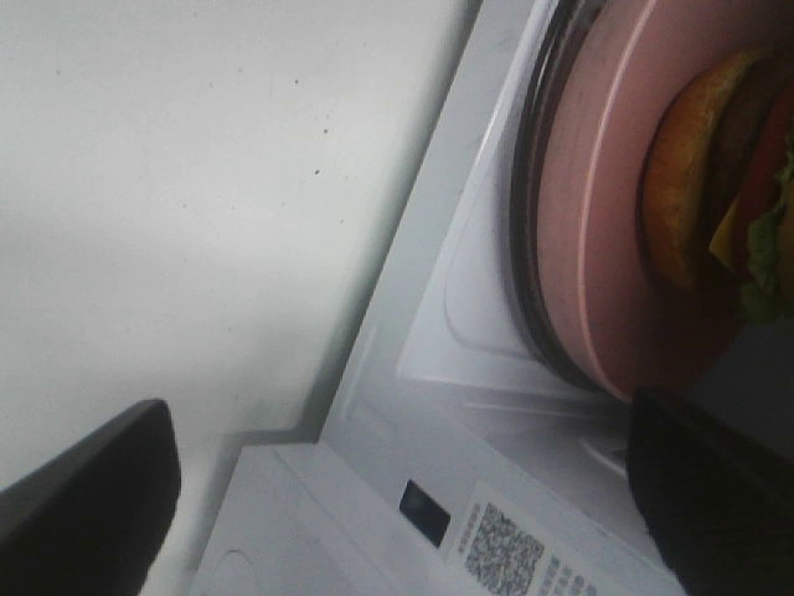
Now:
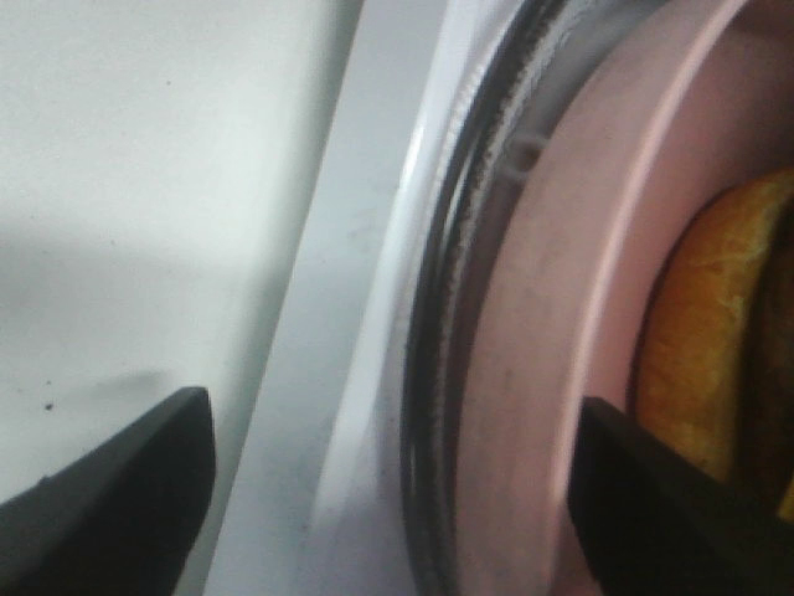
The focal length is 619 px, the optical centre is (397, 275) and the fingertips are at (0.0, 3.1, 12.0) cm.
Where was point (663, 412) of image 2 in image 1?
[658, 182]
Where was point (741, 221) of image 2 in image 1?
[721, 71]
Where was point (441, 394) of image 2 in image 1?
[538, 130]
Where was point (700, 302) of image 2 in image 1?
[689, 116]
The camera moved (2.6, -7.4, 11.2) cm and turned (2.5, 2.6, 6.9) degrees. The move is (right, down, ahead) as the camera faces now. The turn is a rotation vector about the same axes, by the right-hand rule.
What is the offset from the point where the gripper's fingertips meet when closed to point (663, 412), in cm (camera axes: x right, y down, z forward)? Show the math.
Match in image 1: (658, 182)
Lens distortion: small
Corrected for the turn = (658, 182) rotated by (-2.5, -2.6, -6.9) degrees = (613, 183)
Shift in y = 183 − 412 = -229 px
Pixels from centre = 183 − 275 = -92 px
Depth = (focal length × move down − pixels from centre × move ahead) / shift = (619 × (-7.4) − (-92) × 11.2) / (-229) = (-4580.6 − (-1030.4)) / (-229) = -3550.2 / (-229) = 15.5 cm
Right of the camera = (x − centre x) × depth / focal length = (663 − 397) × 15.5 / 619 = 6.7 cm
Down from the camera = (y − centre y) × depth / focal length = (412 − 275) × 15.5 / 619 = 3.4 cm
Offset = (right, down, depth) − fingertips = (6.7, 3.4, 15.5) − (0.0, 3.1, 12.0) = (6.7, 0.3, 3.5) cm
Is that point where the fingertips would close? no
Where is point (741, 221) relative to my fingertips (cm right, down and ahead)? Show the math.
Match in image 1: (721, 71)
Lens distortion: small
Corrected for the turn = (721, 71) rotated by (-2.5, -2.6, -6.9) degrees = (658, 70)
Shift in y = 70 − 221 = -151 px
Pixels from centre = 70 − 275 = -205 px
Depth = (focal length × move down − pixels from centre × move ahead) / shift = (619 × (-7.4) − (-205) × 11.2) / (-151) = (-4580.6 − (-2296)) / (-151) = -2284.6 / (-151) = 15.1 cm
Right of the camera = (x − centre x) × depth / focal length = (741 − 397) × 15.1 / 619 = 8.4 cm
Down from the camera = (y − centre y) × depth / focal length = (221 − 275) × 15.1 / 619 = -1.3 cm
Offset = (right, down, depth) − fingertips = (8.4, -1.3, 15.1) − (0.0, 3.1, 12.0) = (8.4, -4.4, 3.1) cm
Is that point where the fingertips would close? no
